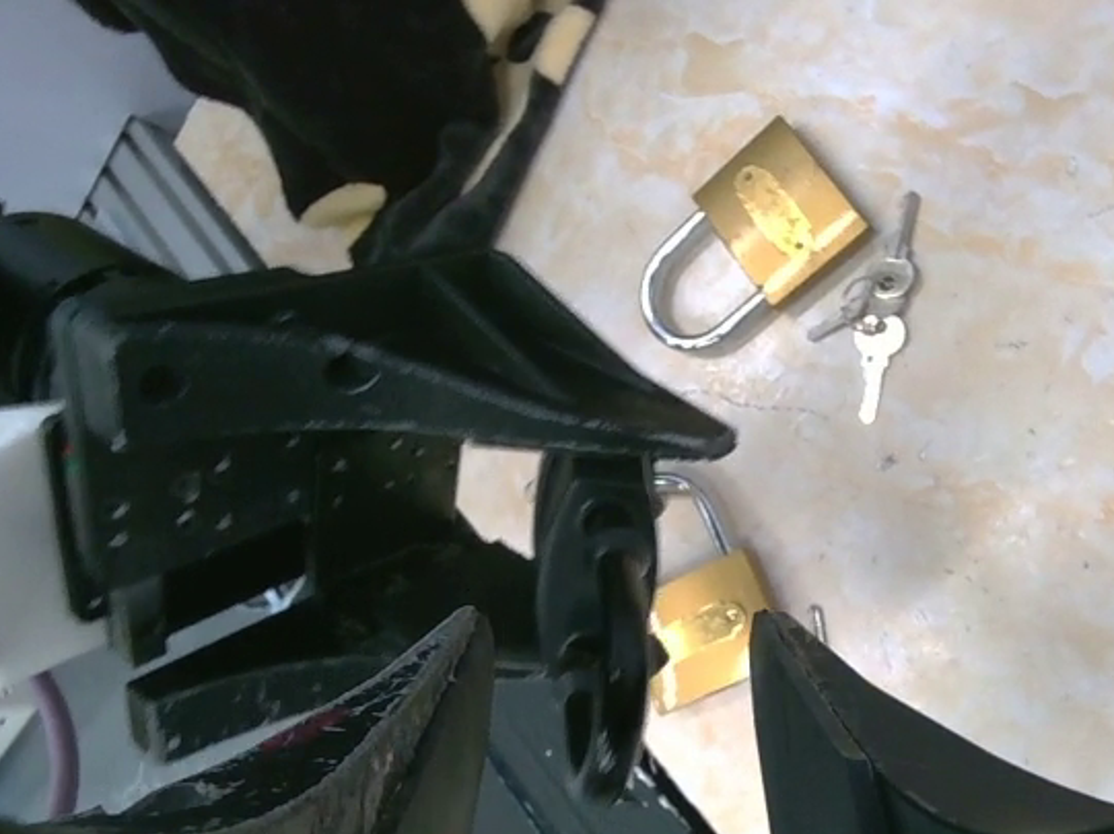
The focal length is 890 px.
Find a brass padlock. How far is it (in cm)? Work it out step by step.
Pixel: (787, 221)
Opposite edges: (649, 327), (825, 171)
Size in the image = √((825 - 649)² + (327 - 171)²) = 235 px
True size ≈ 10.0 cm
Distance from the camera = focal length · true size / size in the image = 890 · 10.0 / 235 = 37.9 cm
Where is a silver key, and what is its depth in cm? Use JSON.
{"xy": [878, 344], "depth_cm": 36.0}
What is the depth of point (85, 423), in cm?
15.8
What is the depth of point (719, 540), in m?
0.384
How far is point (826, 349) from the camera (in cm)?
37.2
